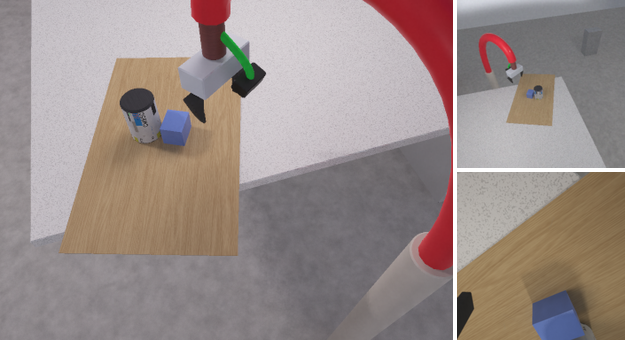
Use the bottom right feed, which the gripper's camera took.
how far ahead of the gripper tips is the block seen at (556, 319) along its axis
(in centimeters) 9.3 centimeters.
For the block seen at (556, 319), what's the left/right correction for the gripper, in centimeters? From here, 1.8 centimeters right.
